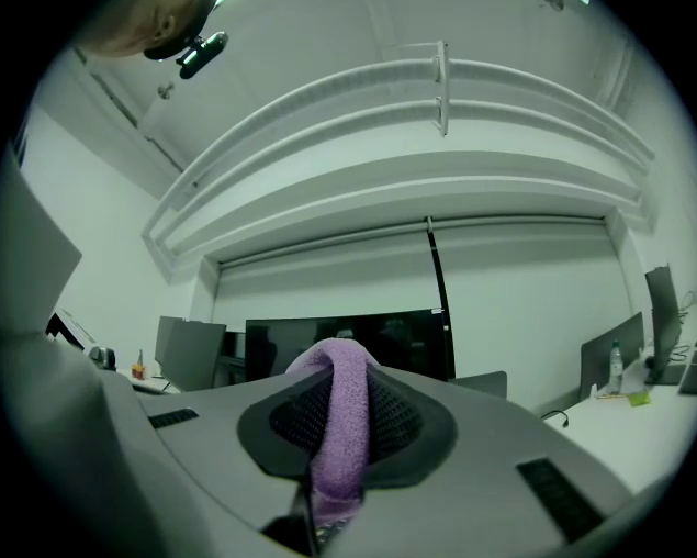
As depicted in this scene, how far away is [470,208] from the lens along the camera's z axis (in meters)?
0.804

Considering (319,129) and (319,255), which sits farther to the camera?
(319,255)

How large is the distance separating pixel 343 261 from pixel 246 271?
863 millimetres

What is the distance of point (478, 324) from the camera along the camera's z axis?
697 millimetres

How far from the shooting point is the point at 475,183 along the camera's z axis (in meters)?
0.707

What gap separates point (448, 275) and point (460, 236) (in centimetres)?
26.4

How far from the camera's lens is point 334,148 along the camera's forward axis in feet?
2.523

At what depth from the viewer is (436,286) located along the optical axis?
0.826 meters

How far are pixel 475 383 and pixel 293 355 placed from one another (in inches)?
23.23

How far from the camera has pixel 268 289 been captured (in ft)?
3.739

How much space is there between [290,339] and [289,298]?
2.040 feet

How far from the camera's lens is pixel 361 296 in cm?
92.6

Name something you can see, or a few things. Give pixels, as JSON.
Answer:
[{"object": "cloth", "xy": [341, 427]}]

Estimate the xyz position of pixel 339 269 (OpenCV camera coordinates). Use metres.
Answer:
(-0.054, -0.058, 1.024)

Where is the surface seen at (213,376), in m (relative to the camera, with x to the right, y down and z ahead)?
(-0.504, 0.360, 0.464)

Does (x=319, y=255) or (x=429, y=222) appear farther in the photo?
(x=319, y=255)

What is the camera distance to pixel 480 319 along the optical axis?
2.301 ft

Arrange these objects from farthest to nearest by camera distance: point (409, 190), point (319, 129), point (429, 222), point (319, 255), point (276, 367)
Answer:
point (319, 255) → point (429, 222) → point (409, 190) → point (319, 129) → point (276, 367)
